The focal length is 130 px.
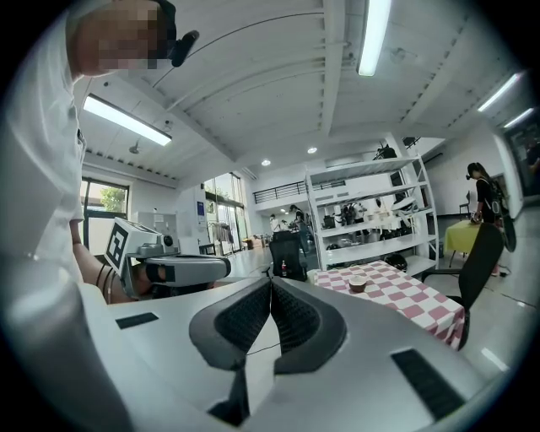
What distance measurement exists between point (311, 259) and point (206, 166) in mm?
3515

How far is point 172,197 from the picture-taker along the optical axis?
2912 millimetres

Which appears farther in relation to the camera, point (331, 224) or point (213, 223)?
point (331, 224)

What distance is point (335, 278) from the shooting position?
2.649 ft

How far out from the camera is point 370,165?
5.029 feet

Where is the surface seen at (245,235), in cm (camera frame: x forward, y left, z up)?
(650.3, 130.3, -107.1)

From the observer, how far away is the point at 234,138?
2.08 m

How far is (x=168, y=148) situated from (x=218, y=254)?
400.2 cm

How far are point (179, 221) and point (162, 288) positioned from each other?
3.28 metres

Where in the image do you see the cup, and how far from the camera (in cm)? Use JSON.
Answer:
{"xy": [357, 283], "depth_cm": 57.0}

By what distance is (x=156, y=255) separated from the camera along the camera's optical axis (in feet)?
0.49

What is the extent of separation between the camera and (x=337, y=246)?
2150mm

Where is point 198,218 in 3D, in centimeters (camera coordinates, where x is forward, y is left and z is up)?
(371.6, 228.2, -11.8)

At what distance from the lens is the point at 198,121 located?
1.48m

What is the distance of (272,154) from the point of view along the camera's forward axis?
7.848 feet

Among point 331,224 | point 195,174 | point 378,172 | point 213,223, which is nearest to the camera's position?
point 378,172

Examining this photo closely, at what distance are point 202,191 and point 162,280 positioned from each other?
4646 millimetres

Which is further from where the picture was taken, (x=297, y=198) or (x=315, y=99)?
(x=297, y=198)
